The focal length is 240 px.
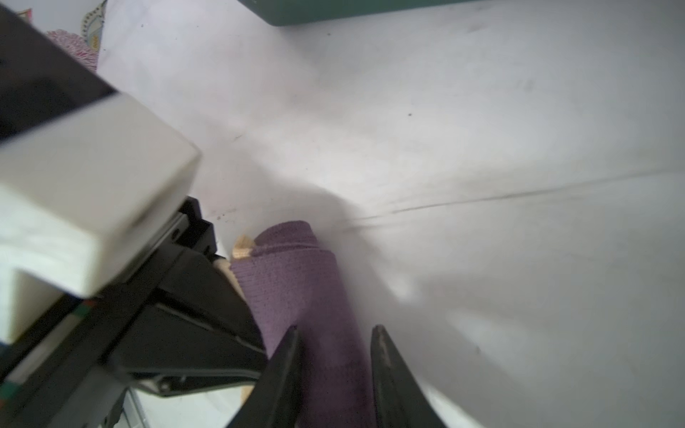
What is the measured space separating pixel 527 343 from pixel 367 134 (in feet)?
0.33

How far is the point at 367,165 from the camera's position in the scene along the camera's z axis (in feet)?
0.39

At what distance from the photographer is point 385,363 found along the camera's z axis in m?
0.07

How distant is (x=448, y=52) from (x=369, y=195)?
6.6cm

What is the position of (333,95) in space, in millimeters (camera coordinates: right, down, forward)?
(0, -55, 132)

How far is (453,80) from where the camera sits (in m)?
0.10

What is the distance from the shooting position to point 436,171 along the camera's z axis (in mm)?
102

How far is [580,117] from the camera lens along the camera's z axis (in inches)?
3.08

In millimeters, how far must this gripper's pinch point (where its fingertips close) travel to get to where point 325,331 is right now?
4

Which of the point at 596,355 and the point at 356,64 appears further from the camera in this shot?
the point at 356,64

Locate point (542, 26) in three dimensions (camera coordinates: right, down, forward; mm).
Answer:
(74, -58, 85)

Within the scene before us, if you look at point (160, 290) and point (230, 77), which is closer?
point (160, 290)

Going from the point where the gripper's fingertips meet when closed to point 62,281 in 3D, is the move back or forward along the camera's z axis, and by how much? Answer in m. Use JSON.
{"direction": "back", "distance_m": 0.045}

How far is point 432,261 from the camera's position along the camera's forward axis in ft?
0.34

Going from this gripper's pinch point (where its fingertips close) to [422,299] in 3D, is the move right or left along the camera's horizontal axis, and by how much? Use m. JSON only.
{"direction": "right", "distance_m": 0.040}

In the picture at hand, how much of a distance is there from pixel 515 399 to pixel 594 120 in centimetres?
9.4

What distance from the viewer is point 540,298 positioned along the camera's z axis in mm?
83

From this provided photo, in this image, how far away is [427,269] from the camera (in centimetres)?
10.4

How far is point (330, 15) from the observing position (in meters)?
0.13

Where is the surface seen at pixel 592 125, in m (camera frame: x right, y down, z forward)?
(0.083, -0.023, 0.077)

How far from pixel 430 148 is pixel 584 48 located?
5.4cm

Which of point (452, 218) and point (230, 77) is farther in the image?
point (230, 77)

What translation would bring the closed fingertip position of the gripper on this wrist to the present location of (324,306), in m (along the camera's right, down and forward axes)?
(-0.003, -0.009, 0.007)

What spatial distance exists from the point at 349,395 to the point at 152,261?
9.5cm

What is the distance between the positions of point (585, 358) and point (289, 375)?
95mm

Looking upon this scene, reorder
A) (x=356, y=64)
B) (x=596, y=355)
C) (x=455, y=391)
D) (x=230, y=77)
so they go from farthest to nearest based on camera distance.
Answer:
(x=230, y=77)
(x=356, y=64)
(x=455, y=391)
(x=596, y=355)

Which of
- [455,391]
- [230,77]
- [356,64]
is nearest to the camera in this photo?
[455,391]
